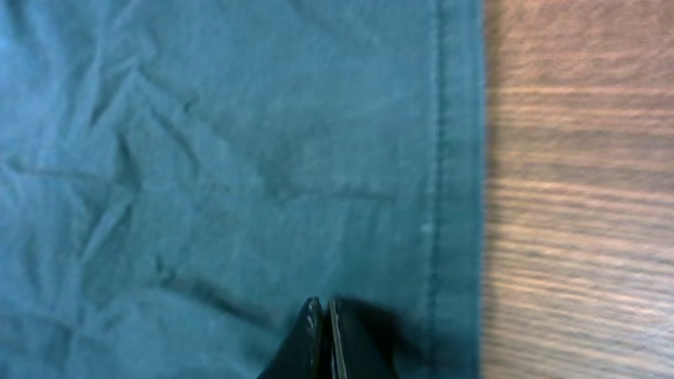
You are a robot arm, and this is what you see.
Please report the distance between the lens and point x=535, y=25. Use meters. Reply in plain English.
Estimated at 0.093 metres.
Assess if point x=31, y=47 is at a larger distance from the camera than point x=455, y=177.
Yes.
Could you check if point x=53, y=291 is closer to the camera than 0.2 metres?
Yes.
